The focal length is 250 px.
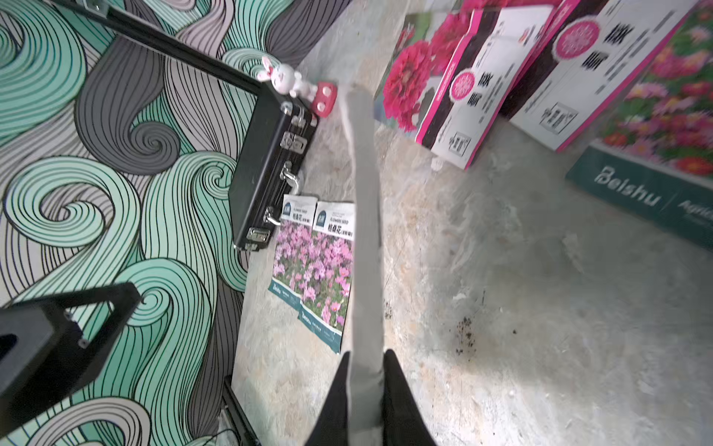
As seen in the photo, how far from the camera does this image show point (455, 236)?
0.21m

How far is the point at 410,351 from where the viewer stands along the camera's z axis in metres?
0.22

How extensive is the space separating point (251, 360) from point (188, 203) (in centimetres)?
38.0

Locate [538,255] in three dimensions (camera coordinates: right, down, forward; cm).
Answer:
(11.5, 2.1, 16.2)

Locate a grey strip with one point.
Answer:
[366,231]

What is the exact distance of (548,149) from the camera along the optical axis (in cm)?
16.7

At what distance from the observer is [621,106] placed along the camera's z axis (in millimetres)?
142

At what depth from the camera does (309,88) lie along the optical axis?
0.44m

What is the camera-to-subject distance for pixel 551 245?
15.8 centimetres

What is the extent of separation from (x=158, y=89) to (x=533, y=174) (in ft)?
2.51

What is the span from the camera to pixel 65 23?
19.29 inches

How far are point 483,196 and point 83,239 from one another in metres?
0.72

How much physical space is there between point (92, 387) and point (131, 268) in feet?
0.72

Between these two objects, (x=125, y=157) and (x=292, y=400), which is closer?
(x=292, y=400)

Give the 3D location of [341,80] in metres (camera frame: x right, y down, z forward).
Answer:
(-0.033, -0.212, 0.405)

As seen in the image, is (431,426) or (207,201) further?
(207,201)

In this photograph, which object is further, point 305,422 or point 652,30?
point 305,422

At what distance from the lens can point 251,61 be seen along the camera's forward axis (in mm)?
638
